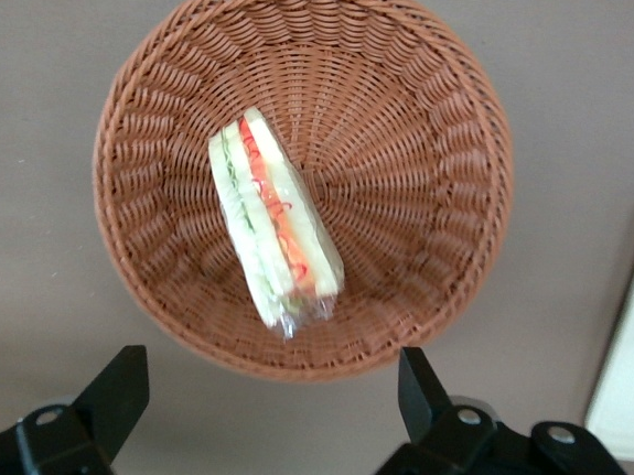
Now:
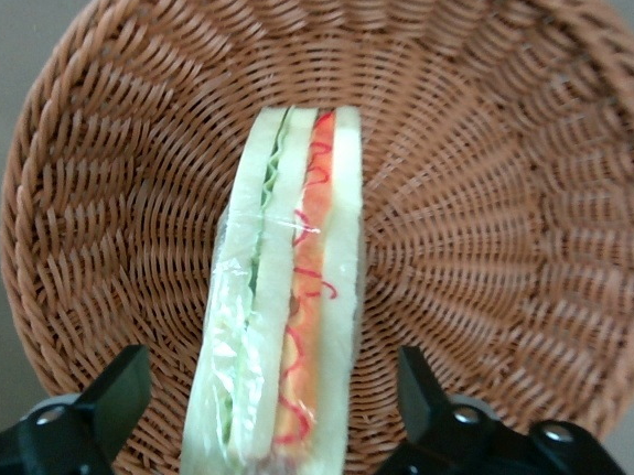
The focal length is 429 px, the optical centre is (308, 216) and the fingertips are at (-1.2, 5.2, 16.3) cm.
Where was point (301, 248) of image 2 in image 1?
[264, 195]
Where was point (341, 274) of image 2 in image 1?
[288, 194]
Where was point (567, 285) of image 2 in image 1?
[455, 171]
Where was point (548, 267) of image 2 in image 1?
[443, 161]
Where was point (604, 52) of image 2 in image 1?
[412, 23]
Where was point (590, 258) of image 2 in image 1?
[462, 147]
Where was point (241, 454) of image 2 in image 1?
[282, 294]
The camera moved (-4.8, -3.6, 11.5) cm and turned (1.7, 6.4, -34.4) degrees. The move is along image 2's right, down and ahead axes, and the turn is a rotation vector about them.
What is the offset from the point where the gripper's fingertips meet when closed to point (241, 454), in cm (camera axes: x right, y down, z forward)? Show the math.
Same point in image 1: (282, 294)
Lens distortion: small
With the camera's turn undone = (282, 294) rotated by (-1.7, -6.4, 34.4) degrees = (191, 265)
Shift in y = 265 - 454 = -189 px
Pixels from centre = 265 - 216 = 49 px
Depth = (focal length × move down - pixels from centre × move ahead) / shift = (429 × (-3.6) - 49 × 11.5) / (-189) = (-1544.4 - 563.5) / (-189) = -2107.9 / (-189) = 11.2 cm
Right of the camera = (x - centre x) × depth / focal length = (241 - 308) × 11.2 / 429 = -1.7 cm
Down from the camera = (y - centre y) × depth / focal length = (454 - 216) × 11.2 / 429 = 6.2 cm
Offset = (right, down, depth) - fingertips = (-1.7, 6.2, 11.2) - (-1.2, 5.2, 16.3) = (-0.5, 1.0, -5.1) cm
Is that point where the fingertips would close? no
